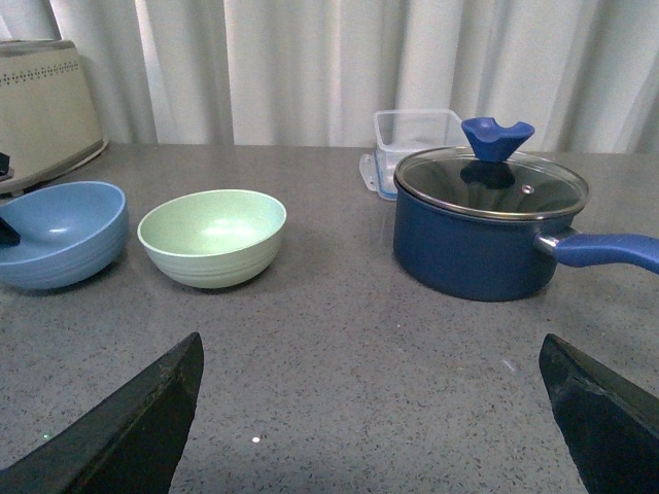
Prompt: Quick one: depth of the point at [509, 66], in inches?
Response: approx. 26.7 in

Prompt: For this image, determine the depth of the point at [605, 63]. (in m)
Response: approx. 0.697 m

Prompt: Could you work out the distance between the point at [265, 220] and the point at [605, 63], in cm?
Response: approx. 67.2 cm

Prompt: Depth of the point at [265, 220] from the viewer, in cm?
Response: approx. 42.7 cm

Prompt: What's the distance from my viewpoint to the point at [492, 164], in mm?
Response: approx. 365 mm

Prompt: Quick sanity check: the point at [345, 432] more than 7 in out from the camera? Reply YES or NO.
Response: YES

